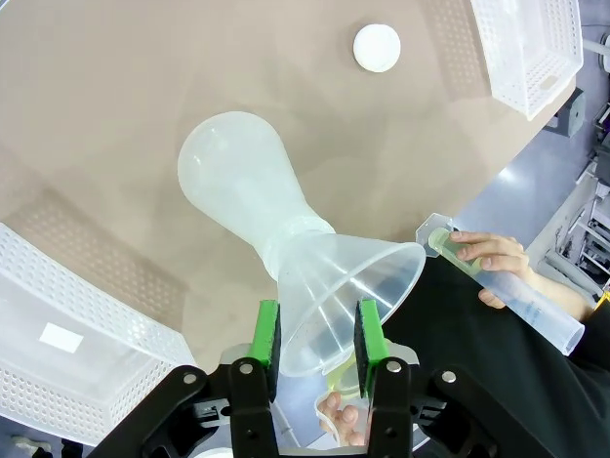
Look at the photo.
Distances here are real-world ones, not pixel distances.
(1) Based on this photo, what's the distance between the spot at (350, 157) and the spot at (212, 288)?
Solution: Around 225 millimetres
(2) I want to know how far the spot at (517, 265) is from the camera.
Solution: Around 372 millimetres
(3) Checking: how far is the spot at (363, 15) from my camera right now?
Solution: Around 317 millimetres
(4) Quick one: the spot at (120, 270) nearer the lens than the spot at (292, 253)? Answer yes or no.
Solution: No
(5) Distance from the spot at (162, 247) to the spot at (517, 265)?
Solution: Around 408 millimetres
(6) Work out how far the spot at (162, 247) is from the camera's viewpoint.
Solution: Around 349 millimetres
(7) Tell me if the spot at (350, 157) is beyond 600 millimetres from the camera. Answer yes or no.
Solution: No
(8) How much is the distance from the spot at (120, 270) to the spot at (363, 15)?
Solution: Around 370 millimetres
